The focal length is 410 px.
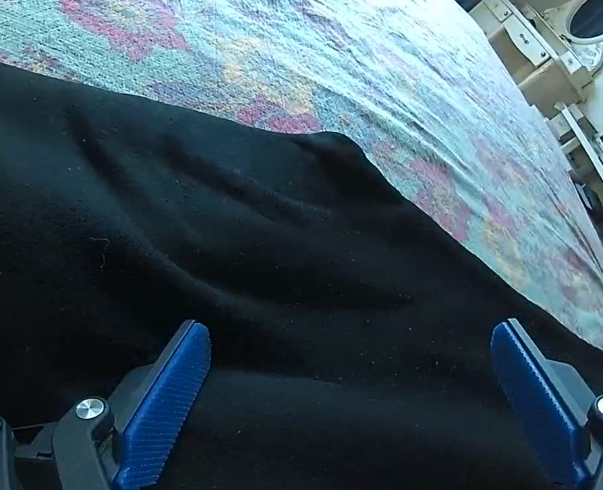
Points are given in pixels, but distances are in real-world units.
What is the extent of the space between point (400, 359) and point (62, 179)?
158 millimetres

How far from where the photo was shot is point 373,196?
21.5 cm

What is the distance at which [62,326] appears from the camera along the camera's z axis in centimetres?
10.1

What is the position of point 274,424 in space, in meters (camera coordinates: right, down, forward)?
(-0.010, 0.061, 0.129)

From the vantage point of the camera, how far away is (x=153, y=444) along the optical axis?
79mm

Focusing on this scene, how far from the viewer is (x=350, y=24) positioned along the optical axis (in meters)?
0.387

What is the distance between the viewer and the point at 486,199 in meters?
0.373

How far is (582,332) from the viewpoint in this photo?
397mm

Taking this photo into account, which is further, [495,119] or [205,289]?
[495,119]

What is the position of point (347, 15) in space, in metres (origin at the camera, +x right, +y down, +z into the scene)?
(0.046, -0.254, 0.395)

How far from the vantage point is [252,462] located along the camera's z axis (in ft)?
0.388

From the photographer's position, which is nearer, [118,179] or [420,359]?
[118,179]

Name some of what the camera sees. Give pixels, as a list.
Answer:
- oval mirror [602, 8]

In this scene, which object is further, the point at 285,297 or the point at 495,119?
the point at 495,119

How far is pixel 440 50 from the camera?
0.613 m

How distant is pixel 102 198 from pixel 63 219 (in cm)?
1.7

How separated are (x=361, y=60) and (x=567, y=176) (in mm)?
827

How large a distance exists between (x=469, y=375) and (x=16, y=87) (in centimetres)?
24.3
